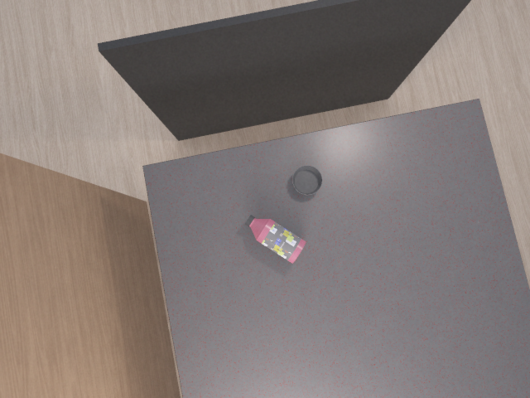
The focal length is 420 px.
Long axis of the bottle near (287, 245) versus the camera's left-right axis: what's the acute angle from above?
33 degrees
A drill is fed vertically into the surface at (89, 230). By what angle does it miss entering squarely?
90 degrees
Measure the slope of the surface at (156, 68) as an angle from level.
90 degrees
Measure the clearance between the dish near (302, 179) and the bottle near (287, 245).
9.9cm
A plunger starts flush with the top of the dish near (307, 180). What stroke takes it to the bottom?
2.4cm
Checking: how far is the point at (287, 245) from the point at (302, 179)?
19.0cm
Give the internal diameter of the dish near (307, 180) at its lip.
7.7cm
